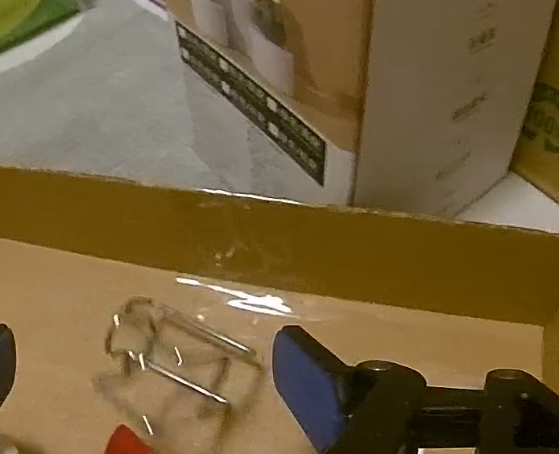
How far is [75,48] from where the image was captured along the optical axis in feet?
1.31

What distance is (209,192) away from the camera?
0.23 metres

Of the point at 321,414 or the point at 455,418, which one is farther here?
the point at 321,414

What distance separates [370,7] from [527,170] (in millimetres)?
196

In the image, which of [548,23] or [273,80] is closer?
[273,80]

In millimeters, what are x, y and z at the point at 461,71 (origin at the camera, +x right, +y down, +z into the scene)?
(70, -56, 214)

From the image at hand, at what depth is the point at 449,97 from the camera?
0.726ft

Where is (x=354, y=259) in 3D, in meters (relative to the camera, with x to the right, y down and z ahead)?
(0.031, 0.013, 0.245)

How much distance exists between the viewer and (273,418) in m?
0.24

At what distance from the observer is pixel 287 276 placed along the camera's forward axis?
0.26 metres

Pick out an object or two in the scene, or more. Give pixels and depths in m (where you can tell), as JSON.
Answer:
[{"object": "bent wire stand", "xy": [179, 361]}, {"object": "shallow cardboard tray", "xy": [227, 216], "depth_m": 0.238}]

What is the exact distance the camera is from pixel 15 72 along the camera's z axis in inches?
15.11

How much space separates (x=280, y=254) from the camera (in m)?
0.25

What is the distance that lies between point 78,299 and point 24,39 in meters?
0.25

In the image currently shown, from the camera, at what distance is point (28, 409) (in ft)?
0.77

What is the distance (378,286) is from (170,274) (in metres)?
0.10

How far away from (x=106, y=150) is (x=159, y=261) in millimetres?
95

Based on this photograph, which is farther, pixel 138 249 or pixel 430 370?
pixel 138 249
